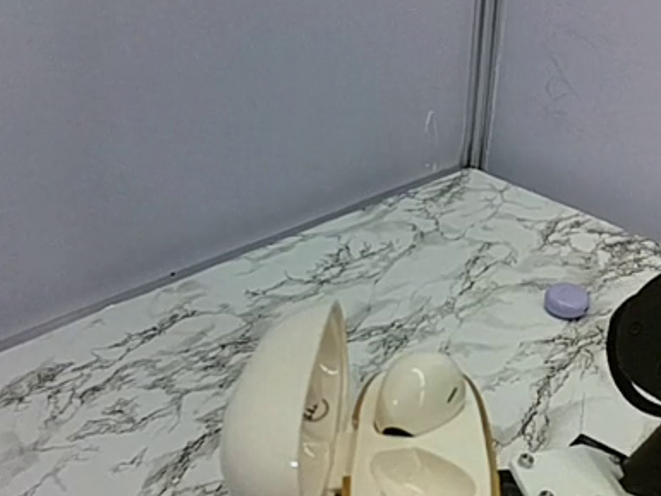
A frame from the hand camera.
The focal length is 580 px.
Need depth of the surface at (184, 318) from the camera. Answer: 0.593 metres.
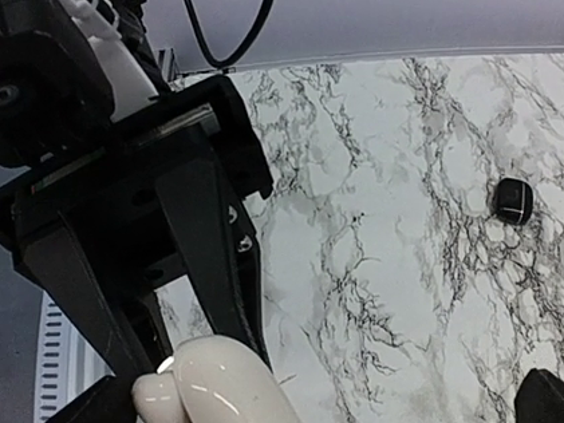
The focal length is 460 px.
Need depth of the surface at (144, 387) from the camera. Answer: 0.101 metres.
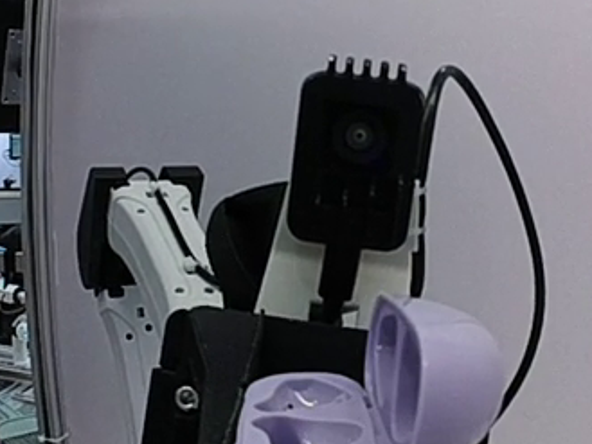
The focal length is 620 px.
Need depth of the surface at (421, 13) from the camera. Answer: 0.629 metres.
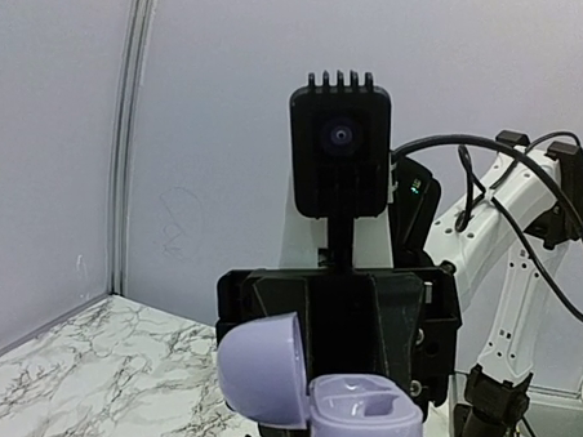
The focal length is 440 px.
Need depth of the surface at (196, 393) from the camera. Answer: 0.609 metres.
